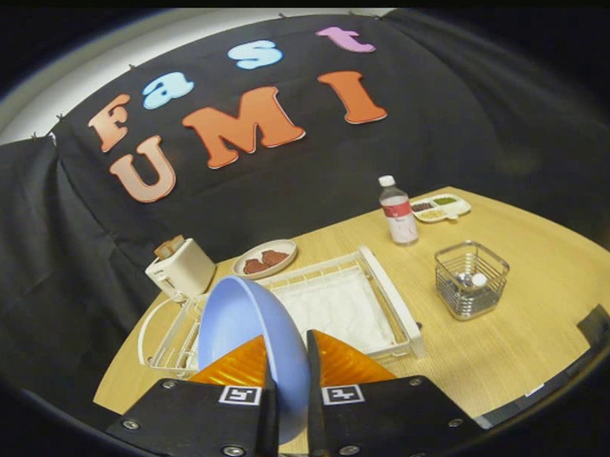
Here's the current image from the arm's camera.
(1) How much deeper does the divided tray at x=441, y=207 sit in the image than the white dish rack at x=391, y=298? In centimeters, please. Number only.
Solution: 34.5
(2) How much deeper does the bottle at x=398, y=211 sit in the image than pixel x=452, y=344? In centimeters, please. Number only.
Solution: 23.9
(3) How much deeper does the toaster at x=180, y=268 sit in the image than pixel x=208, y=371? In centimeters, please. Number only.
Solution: 51.3
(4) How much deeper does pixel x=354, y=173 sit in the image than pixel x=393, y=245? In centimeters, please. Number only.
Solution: 23.4
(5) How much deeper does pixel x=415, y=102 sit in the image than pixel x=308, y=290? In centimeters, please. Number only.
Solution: 17.8
